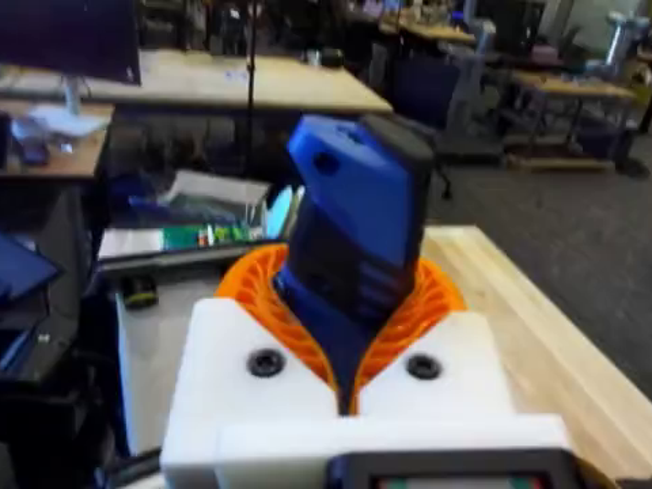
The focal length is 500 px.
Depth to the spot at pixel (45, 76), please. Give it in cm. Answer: 219 cm.
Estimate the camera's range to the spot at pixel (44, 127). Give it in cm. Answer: 161 cm.
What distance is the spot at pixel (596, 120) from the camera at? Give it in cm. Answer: 500 cm.
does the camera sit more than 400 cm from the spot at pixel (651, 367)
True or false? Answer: False.
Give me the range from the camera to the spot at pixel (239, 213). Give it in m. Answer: 1.26 m.
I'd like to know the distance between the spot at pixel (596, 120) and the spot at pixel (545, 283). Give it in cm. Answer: 303 cm.
